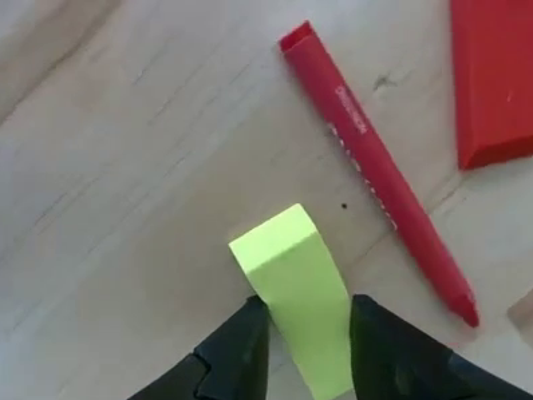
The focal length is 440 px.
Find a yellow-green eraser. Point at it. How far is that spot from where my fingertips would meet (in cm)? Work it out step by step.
Where the fingertips would meet: pixel (313, 320), depth ≈ 11.0 cm
Yellow-green eraser: pixel (295, 289), depth ≈ 9.0 cm
Forward = object depth − fingertip depth = 9.0 − 11.0 = -2.0 cm
Right of the fingertips ≈ -0.6 cm
Down from the fingertips ≈ -1.0 cm
Straight-line distance = √(forward² + right² + down²) = √((-2.0)² + (-0.6)² + (-1.0)²) = 2.3 cm
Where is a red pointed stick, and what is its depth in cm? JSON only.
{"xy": [379, 174], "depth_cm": 8.9}
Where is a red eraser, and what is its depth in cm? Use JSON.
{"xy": [501, 80], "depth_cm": 8.5}
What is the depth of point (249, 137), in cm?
8.6
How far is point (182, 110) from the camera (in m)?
0.08
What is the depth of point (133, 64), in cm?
7.9
